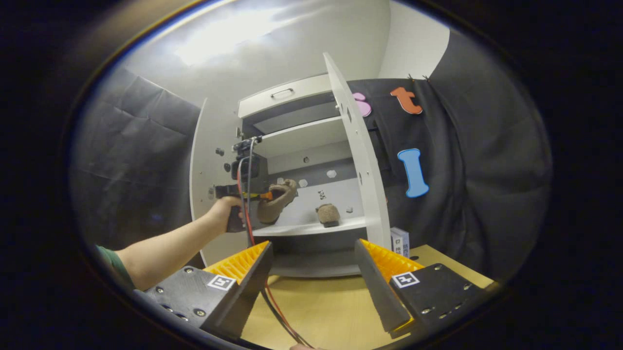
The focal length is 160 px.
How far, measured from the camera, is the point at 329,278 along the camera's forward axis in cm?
60.6

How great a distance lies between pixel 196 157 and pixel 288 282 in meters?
0.732

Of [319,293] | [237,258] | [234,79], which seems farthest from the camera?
[234,79]

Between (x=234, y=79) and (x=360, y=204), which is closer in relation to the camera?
(x=360, y=204)

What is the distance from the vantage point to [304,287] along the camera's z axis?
55.2 cm

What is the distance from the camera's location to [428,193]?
0.724m

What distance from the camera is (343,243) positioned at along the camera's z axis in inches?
29.63

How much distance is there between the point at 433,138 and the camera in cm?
73.5

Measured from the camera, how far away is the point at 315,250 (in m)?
0.770

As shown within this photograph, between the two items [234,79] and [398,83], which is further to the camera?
[234,79]

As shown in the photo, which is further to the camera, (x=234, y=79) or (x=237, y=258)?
(x=234, y=79)

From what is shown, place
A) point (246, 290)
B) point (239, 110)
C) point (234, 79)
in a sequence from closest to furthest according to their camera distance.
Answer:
1. point (246, 290)
2. point (239, 110)
3. point (234, 79)

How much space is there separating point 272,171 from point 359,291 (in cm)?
84.0

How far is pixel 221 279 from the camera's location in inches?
2.45

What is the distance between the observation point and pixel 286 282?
0.611 meters

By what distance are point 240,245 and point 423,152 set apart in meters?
1.076

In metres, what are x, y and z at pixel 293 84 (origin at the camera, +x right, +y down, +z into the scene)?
(-0.097, -0.545, 0.658)

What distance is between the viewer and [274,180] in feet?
2.956

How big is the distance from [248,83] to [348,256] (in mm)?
2393

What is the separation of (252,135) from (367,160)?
0.694 metres

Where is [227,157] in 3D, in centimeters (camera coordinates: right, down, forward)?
(-33.5, -9.6, 54.6)

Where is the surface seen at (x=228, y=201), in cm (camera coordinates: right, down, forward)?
(-18.1, 5.7, 30.0)

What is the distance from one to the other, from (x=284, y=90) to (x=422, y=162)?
0.880m
